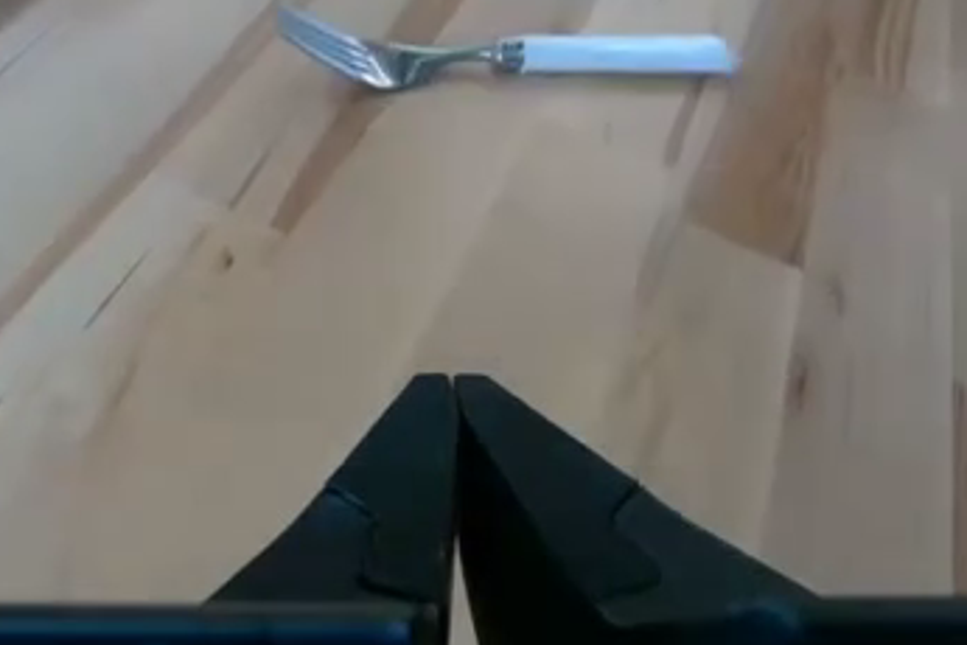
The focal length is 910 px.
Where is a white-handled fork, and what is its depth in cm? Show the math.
Position in the image: (382, 65)
Edges: (296, 45), (723, 75)
Size in the image = √((723 − 296)² + (75 − 45)²) = 428 px
True size ≈ 15.5 cm
Distance from the camera = focal length × true size ÷ size in the image = 910 × 15.5 ÷ 428 = 33.0 cm
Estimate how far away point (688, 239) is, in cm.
27.0
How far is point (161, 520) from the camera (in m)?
0.19
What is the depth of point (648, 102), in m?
0.31
